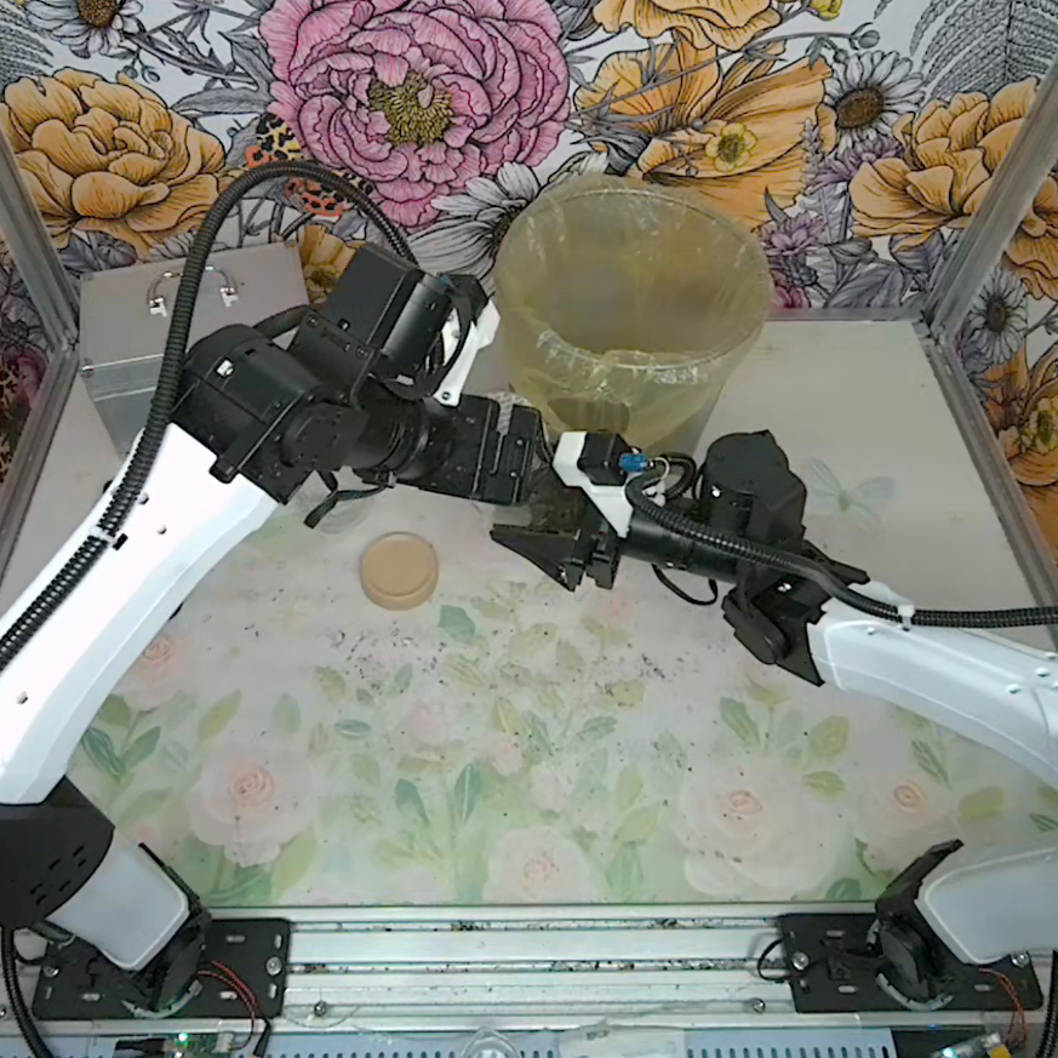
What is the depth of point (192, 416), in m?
0.448
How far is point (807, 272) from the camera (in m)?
1.231
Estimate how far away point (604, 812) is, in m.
0.837
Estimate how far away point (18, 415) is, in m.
1.179
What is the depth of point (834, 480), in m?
1.067
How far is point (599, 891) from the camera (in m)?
0.796
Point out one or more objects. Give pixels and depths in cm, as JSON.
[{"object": "loose beige lid", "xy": [398, 570], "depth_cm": 99.6}, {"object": "yellow bin liner bag", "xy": [629, 301], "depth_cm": 102.3}]
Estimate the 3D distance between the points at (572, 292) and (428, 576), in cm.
34.3
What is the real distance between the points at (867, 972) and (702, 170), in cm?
82.3
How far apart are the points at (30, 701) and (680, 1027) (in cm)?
60.3
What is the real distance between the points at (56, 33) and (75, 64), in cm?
3.5
